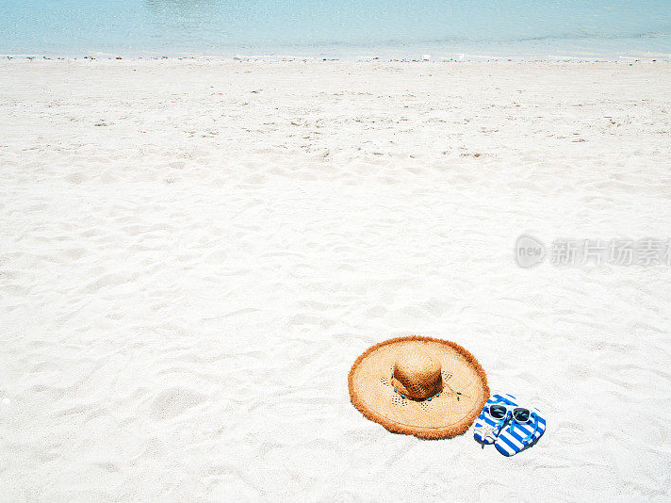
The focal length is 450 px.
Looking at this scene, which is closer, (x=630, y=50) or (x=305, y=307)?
(x=305, y=307)

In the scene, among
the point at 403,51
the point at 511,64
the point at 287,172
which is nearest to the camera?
the point at 287,172

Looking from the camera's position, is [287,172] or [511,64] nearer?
[287,172]

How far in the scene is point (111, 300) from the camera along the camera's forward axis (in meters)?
3.73

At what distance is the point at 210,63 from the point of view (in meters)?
14.0

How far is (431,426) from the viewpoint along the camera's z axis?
2.56 metres

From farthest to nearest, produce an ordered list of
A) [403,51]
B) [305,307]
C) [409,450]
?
[403,51], [305,307], [409,450]

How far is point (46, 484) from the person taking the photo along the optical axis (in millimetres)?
2403

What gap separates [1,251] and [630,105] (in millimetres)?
9892

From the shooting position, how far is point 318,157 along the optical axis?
6.33 meters

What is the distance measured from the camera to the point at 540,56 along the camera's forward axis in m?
15.3

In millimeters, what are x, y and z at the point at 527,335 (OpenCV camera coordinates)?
(1389, 612, 3223)

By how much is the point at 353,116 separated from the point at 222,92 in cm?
343

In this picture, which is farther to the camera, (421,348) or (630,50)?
(630,50)

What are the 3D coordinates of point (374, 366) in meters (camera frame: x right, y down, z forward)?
(0.26, 0.76, 2.97)

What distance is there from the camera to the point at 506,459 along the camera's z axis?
7.90 ft

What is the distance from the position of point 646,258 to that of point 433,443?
9.74 feet

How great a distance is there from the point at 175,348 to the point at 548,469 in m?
2.48

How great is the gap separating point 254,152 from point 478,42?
49.9 feet

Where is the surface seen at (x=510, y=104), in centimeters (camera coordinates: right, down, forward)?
(342, -288, 872)

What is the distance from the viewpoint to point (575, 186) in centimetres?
533

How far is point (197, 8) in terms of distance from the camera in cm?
2698

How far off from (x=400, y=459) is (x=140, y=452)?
4.73 ft
